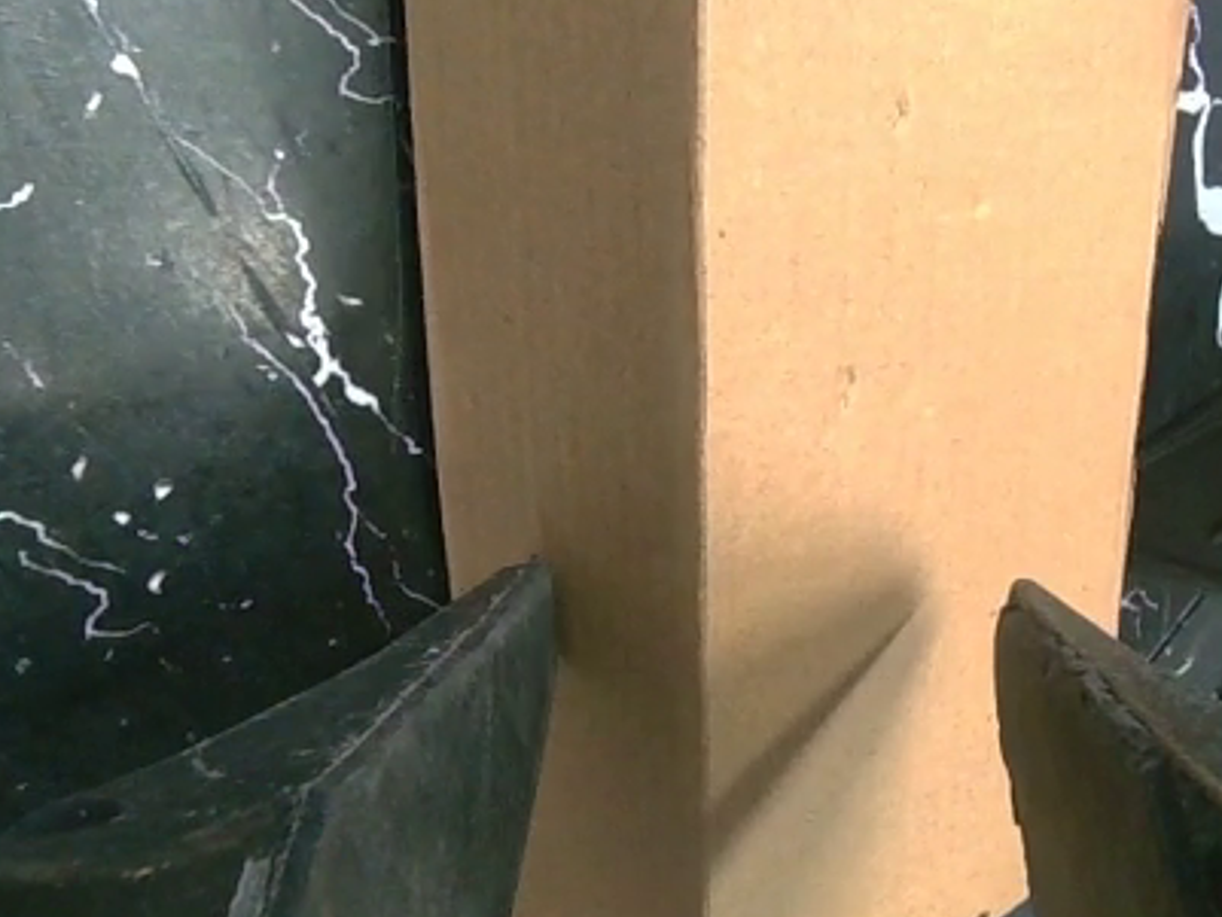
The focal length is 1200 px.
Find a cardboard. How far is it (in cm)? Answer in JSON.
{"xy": [793, 10], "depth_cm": 12.0}
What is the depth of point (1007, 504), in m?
0.165
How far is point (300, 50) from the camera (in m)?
0.140
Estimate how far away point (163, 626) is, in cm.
14.4
